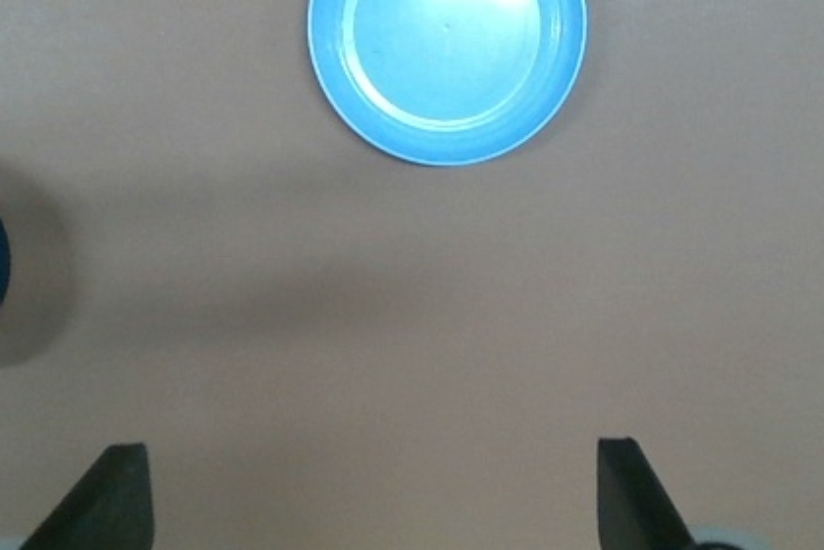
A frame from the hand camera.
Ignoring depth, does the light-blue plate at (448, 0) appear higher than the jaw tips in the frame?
Yes.
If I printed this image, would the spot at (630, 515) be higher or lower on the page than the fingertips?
Lower.
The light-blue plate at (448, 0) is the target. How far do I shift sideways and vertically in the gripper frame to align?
Right by 3.2 centimetres and up by 14.0 centimetres.
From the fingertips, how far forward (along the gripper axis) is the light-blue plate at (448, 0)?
40.4 centimetres.
